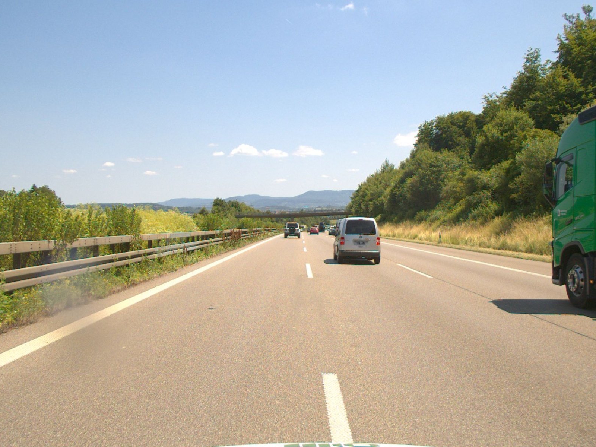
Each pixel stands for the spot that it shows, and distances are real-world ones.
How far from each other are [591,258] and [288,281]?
750 cm

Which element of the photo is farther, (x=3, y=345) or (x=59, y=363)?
(x=3, y=345)

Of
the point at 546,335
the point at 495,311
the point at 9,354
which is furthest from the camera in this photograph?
the point at 495,311

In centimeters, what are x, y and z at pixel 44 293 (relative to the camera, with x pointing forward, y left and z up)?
(1005, 422, -111)

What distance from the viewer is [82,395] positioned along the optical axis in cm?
537

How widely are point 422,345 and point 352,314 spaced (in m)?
2.75

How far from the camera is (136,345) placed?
7.53m

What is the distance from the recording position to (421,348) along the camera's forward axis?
7.53 meters

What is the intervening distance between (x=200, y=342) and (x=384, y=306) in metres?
4.68

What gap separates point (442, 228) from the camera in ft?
205

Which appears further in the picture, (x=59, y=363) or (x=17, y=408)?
(x=59, y=363)

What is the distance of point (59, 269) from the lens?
11321mm

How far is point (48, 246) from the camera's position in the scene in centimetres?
1130

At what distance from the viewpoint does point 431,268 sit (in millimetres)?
21200

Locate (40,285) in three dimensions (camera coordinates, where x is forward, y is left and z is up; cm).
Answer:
(1015, 433, -99)

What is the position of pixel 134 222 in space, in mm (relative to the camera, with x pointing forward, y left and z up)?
(17116, 4656, 10)

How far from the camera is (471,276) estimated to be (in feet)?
60.3

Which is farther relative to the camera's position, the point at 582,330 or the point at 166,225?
the point at 166,225

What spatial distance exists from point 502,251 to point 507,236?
661 centimetres

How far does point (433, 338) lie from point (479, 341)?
61cm

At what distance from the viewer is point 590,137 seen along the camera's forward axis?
451 inches

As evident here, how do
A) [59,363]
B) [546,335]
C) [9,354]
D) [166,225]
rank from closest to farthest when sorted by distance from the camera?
[59,363] < [9,354] < [546,335] < [166,225]

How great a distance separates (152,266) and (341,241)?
8247mm
